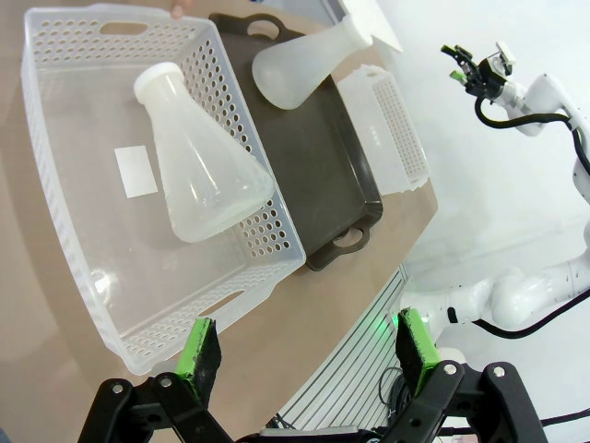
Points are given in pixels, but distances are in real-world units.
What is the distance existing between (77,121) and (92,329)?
0.189m

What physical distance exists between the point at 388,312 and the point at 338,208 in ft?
1.638

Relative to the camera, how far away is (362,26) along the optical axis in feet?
1.301

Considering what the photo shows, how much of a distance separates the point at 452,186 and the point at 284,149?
131.6 cm

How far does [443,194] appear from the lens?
156.1cm

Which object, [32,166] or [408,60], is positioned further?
[408,60]

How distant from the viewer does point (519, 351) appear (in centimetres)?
147.7

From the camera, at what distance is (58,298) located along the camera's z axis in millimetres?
218

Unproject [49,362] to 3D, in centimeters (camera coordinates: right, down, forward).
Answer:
(-19.4, 10.7, 19.7)

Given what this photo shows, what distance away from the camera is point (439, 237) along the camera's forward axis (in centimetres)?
165.4

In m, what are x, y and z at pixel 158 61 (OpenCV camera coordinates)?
(-0.158, -0.191, 0.332)

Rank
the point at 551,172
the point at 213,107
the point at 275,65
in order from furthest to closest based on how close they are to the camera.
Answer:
the point at 551,172 > the point at 275,65 > the point at 213,107

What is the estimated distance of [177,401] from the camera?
88mm

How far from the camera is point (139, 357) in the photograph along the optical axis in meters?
0.197

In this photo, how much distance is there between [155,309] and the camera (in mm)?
285

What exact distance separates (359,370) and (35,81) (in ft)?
2.682

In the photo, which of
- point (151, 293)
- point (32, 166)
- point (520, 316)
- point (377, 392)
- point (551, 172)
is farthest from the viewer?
point (551, 172)

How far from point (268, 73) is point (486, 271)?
1.596 m

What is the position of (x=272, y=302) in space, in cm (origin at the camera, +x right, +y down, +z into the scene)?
(-2.7, 9.3, 40.4)

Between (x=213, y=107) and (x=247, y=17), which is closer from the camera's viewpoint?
(x=213, y=107)

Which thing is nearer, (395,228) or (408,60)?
(395,228)

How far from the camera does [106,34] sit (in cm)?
24.1

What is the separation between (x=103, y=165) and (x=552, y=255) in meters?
1.833
